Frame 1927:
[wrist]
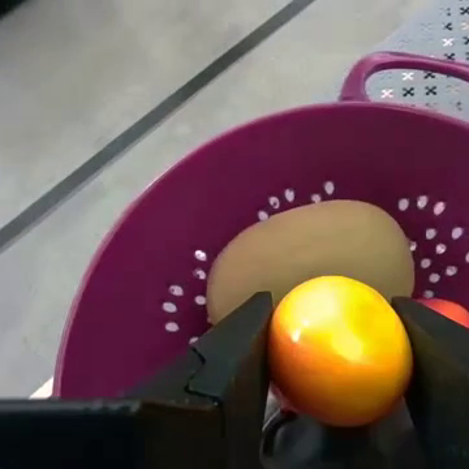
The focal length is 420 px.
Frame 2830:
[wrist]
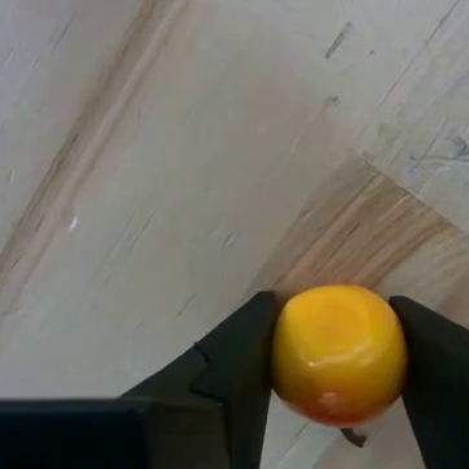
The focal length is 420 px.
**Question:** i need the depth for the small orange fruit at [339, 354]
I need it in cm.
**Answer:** 7.8

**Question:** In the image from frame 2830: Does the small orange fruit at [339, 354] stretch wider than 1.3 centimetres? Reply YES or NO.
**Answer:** YES.

